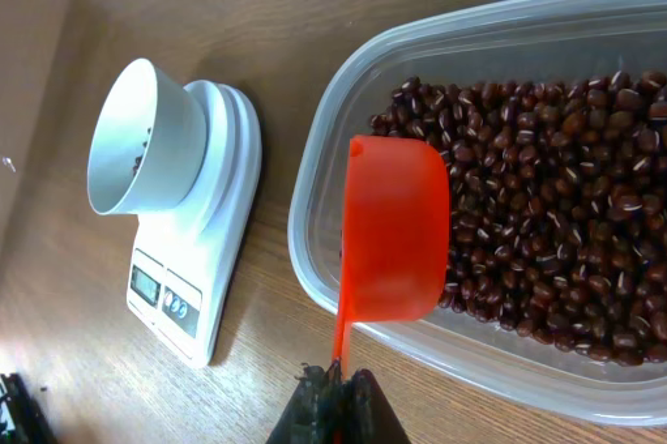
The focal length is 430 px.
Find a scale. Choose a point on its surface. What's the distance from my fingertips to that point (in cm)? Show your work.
Where the fingertips would meet: at (345, 390), depth ≈ 9.5 cm
Scale: at (188, 237), depth ≈ 32.8 cm
Forward = object depth - fingertip depth = 32.8 - 9.5 = 23.3 cm
Right of the fingertips ≈ -12.2 cm
Down from the fingertips ≈ -3.3 cm
Distance = √(forward² + right² + down²) = √(23.3² + (-12.2)² + (-3.3)²) = 26.5 cm
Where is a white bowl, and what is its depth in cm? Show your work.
Pixel: (154, 112)
Opposite edges: (131, 214), (166, 75)
Span in the image = √((166 - 131)² + (214 - 75)²) = 143 px
True span ≈ 10.1 cm
Depth = focal length · true span / span in the image = 430 · 10.1 / 143 = 30.4 cm
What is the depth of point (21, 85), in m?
0.91
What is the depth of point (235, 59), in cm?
39.9
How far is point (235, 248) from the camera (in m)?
0.32
